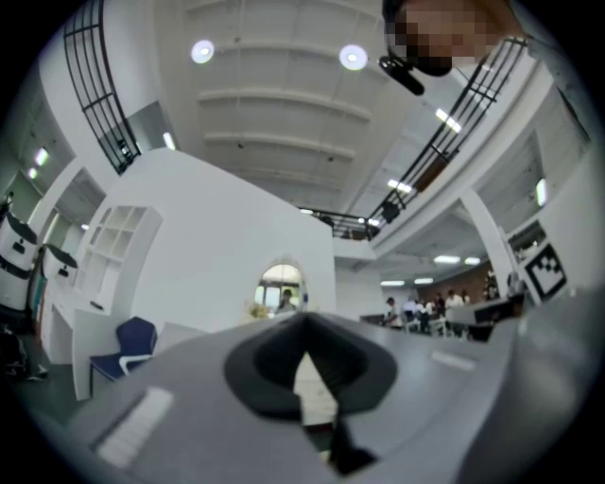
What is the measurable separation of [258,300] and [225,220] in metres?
0.85

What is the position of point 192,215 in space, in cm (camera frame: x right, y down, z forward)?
(-119.3, -30.8, 130.2)

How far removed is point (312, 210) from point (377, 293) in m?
3.39

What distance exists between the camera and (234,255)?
1.20 m

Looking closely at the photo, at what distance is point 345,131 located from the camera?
3.70 m

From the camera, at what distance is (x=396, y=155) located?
153.67 inches

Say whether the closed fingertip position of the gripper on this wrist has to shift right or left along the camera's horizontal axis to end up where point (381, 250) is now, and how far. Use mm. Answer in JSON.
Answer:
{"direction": "right", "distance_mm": 1855}

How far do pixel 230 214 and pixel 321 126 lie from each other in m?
4.18

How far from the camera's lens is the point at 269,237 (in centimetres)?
133.8

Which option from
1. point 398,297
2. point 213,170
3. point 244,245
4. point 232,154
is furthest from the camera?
point 398,297

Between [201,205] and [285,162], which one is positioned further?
[285,162]

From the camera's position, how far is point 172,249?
110.9 cm

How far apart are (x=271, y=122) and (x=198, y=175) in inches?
132.85

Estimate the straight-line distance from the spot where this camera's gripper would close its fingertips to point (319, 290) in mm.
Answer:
1151

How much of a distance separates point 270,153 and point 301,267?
4.63 meters

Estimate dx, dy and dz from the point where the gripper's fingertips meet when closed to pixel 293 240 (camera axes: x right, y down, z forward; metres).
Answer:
(-0.097, -0.081, 1.262)

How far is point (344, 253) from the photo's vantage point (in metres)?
3.09

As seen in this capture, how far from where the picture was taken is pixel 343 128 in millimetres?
3595

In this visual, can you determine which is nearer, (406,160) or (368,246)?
(368,246)

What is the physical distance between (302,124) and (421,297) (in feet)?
27.40

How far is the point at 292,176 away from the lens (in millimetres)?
5054

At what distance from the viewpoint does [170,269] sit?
1025 millimetres

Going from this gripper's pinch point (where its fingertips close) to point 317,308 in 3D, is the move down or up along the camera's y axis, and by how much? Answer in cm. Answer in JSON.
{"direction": "down", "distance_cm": 49.0}

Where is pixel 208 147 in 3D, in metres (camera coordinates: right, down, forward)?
(-3.287, -3.344, 3.881)

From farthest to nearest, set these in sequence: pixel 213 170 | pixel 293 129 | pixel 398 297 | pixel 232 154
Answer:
pixel 398 297
pixel 232 154
pixel 293 129
pixel 213 170

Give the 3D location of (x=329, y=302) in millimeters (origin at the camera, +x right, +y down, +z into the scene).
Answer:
(232, 509, 1171)

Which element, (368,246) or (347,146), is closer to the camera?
(368,246)
